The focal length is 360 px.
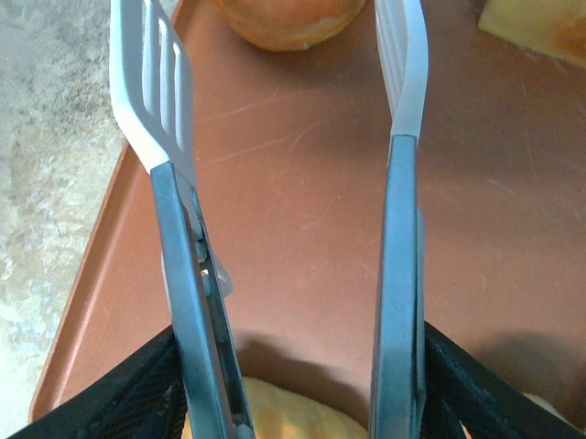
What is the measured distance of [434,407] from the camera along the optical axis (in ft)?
0.26

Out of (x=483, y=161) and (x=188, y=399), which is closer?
(x=188, y=399)

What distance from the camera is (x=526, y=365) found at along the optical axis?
0.575 feet

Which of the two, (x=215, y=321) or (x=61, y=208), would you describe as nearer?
(x=215, y=321)

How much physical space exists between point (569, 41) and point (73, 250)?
11.24 inches

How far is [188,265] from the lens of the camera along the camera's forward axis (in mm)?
86

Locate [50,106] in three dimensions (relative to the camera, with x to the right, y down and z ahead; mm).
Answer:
(-155, -71, 226)

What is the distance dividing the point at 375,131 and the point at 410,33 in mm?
95

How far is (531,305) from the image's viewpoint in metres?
0.17

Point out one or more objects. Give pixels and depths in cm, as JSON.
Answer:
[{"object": "round bun", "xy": [286, 18], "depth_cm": 17.0}]

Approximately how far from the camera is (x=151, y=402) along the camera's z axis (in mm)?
73

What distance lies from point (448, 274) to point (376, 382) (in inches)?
4.85

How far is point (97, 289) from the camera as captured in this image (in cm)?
21.8

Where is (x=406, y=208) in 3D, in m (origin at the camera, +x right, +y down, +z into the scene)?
(0.026, -0.002, 0.082)

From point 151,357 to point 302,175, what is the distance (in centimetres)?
13.4

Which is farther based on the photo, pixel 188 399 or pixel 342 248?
pixel 342 248

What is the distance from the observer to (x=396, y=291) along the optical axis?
0.08 meters

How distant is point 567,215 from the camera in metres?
0.17
